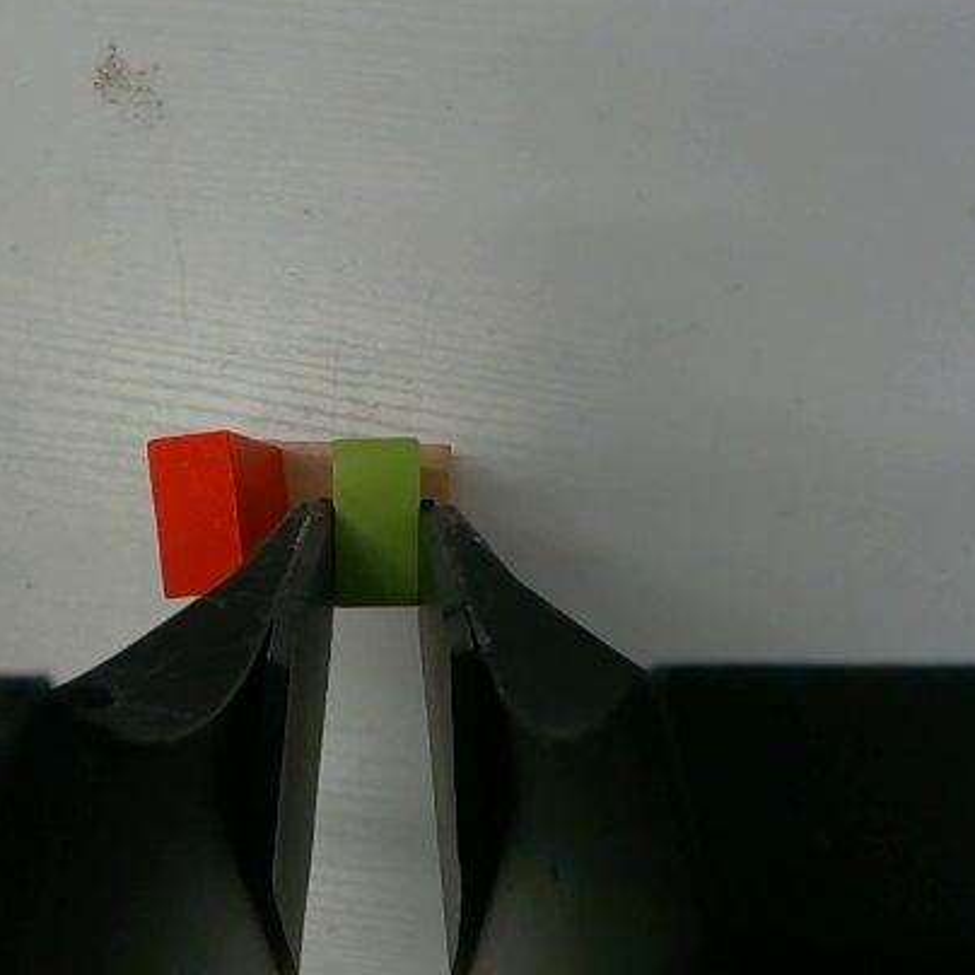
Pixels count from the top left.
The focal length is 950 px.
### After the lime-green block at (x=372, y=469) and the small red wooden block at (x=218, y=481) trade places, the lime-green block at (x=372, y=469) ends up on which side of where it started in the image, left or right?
left

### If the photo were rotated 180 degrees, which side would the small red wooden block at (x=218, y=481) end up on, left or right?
right

